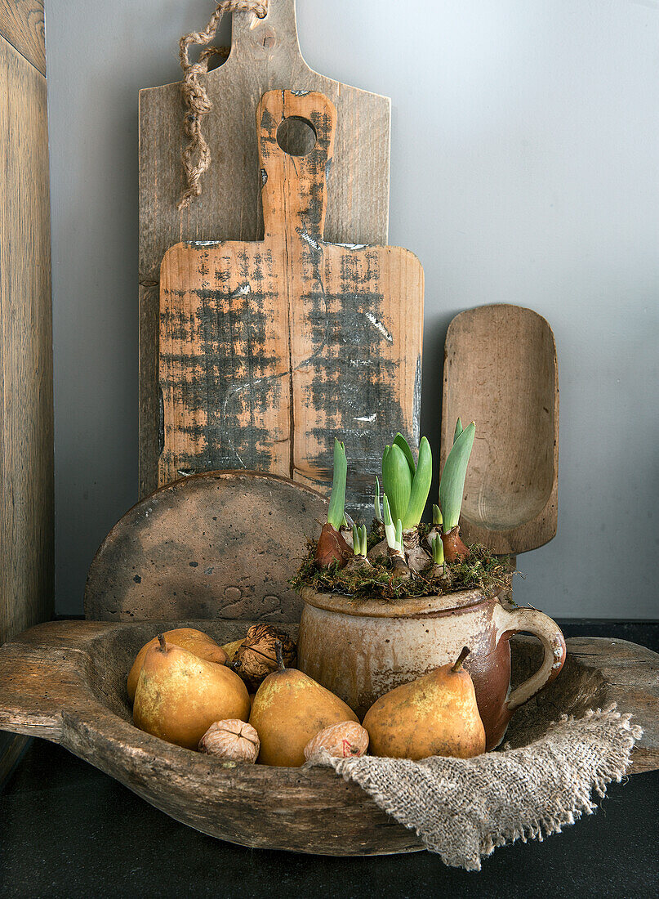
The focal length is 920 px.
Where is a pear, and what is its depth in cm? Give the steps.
Pixel: (292, 713)
Edges: (268, 764), (310, 677)
Size in pixels = √((310 − 268)² + (764 − 677)²) = 97 px
Real size ≈ 5.6 cm
Distance = focal length × real size / size in pixels = 920 × 5.6 / 97 = 53.1 cm
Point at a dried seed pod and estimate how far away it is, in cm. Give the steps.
Pixel: (261, 654)
Edges: (241, 676), (282, 632)
Size in pixels = √((282 − 241)² + (676 − 632)²) = 60 px
Real size ≈ 4.1 cm
Distance = focal length × real size / size in pixels = 920 × 4.1 / 60 = 62.9 cm
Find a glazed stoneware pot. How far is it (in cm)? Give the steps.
Pixel: (423, 646)
Edges: (299, 637), (565, 657)
Size in pixels = √((565 − 299)² + (657 − 637)²) = 267 px
Real size ≈ 16.3 cm
Distance = focal length × real size / size in pixels = 920 × 16.3 / 267 = 56.2 cm
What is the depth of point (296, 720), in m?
0.533
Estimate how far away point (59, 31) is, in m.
0.934
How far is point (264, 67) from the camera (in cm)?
91.7
